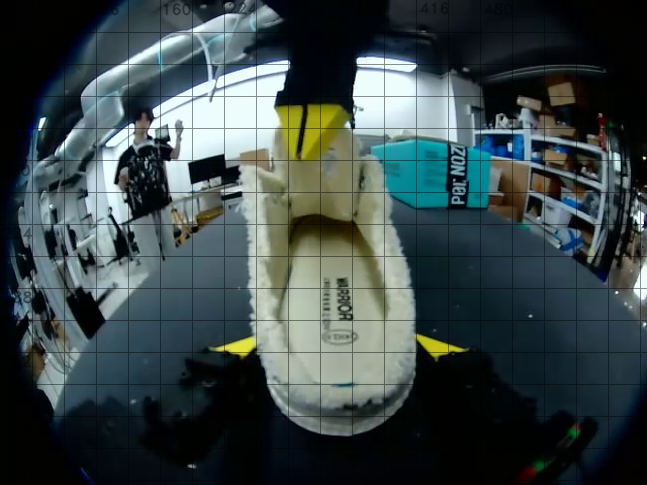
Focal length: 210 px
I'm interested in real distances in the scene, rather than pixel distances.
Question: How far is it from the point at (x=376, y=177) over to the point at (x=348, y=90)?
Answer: 58 millimetres

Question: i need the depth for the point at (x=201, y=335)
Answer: 131 millimetres

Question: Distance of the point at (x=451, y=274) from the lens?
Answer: 188 millimetres

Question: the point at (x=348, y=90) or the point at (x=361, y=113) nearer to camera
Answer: the point at (x=348, y=90)

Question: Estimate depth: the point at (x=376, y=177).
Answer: 120 millimetres

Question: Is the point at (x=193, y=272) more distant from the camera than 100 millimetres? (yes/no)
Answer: yes

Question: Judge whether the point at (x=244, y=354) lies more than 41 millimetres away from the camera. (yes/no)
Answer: yes

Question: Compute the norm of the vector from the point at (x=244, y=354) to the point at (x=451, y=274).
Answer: 190 millimetres

